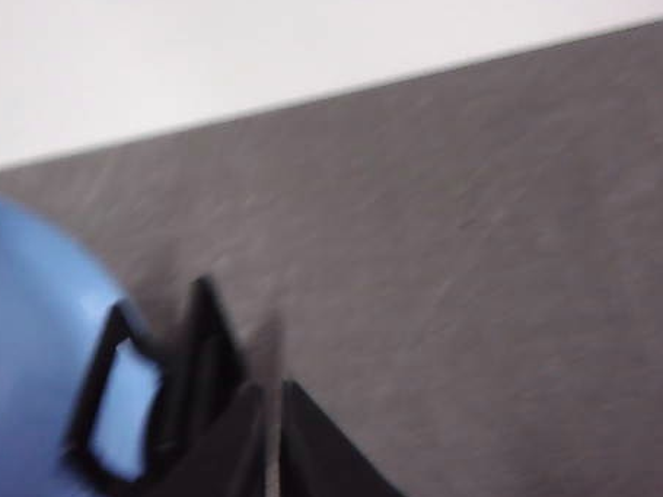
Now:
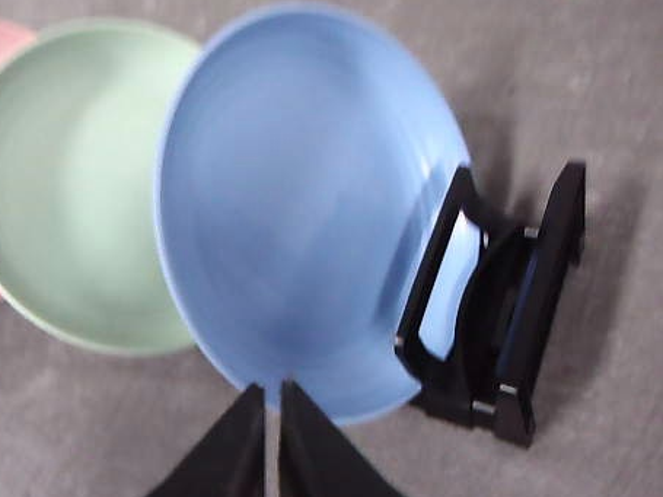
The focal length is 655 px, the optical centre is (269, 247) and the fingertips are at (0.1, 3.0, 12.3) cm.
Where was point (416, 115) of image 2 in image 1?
[78, 281]
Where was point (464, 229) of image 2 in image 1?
[135, 370]
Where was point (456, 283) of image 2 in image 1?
[137, 421]
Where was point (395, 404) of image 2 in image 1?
out of view
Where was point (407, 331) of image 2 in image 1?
[74, 441]
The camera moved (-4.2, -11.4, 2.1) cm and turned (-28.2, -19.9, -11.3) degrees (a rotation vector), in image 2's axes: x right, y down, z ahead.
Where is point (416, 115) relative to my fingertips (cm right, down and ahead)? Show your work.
In image 1: (78, 281)
Lens distortion: small
Corrected for the turn = (78, 281) rotated by (28.2, 19.9, 11.3) degrees = (337, -76)
Disparity in y = -76 − 115 = -191 px
Pixels from centre = -76 − 247 = -323 px
Depth = (focal length × move down − pixels from centre × move ahead) ÷ disparity = (655 × (-11.4) − (-323) × 2.1) ÷ (-191) = (-7467 − (-678.3)) ÷ (-191) = -6788.7 ÷ (-191) = 35.5 cm
Right of the camera = (x − centre x) × depth ÷ focal length = (416 − 269) × 35.5 ÷ 655 = 8.0 cm
Down from the camera = (y − centre y) × depth ÷ focal length = (115 − 247) × 35.5 ÷ 655 = -7.2 cm
Offset = (right, down, depth) − fingertips = (8.0, -7.2, 35.5) − (0.1, 3.0, 12.3) = (7.9, -10.2, 23.2) cm
Would closing now pinch that exact spot? no
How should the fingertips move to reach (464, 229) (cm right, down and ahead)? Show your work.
In image 1: (135, 370)
Lens distortion: small
Corrected for the turn = (135, 370) rotated by (28.2, 19.9, 11.3) degrees = (379, 32)
Disparity in y = 32 − 229 = -197 px
Pixels from centre = 32 − 247 = -215 px
Depth = (focal length × move down − pixels from centre × move ahead) ÷ disparity = (655 × (-11.4) − (-215) × 2.1) ÷ (-197) = (-7467 − (-451.5)) ÷ (-197) = -7015.5 ÷ (-197) = 35.6 cm
Right of the camera = (x − centre x) × depth ÷ focal length = (464 − 269) × 35.6 ÷ 655 = 10.6 cm
Down from the camera = (y − centre y) × depth ÷ focal length = (229 − 247) × 35.6 ÷ 655 = -1.0 cm
Offset = (right, down, depth) − fingertips = (10.6, -1.0, 35.6) − (0.1, 3.0, 12.3) = (10.5, -4.0, 23.3) cm
Would closing now pinch that exact spot? no
